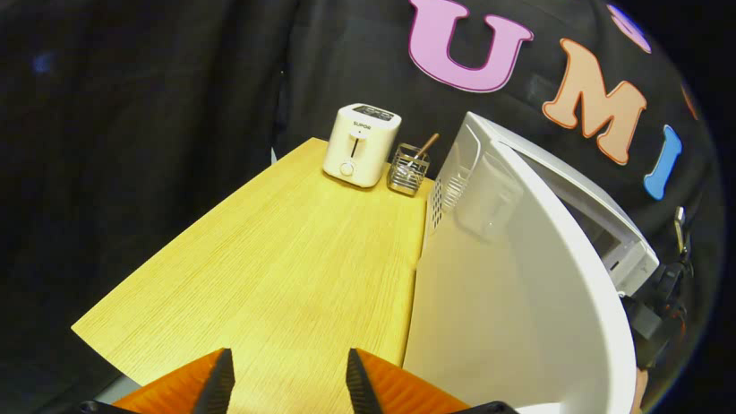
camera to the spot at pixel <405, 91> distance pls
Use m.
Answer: ~0.769 m
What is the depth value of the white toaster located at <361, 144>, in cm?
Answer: ~58.3 cm
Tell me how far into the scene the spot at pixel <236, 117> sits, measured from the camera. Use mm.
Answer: ~666 mm
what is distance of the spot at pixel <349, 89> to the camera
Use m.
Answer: ~0.784 m
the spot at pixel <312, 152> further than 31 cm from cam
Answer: Yes
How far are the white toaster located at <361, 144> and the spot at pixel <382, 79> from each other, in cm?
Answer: ~33.2 cm
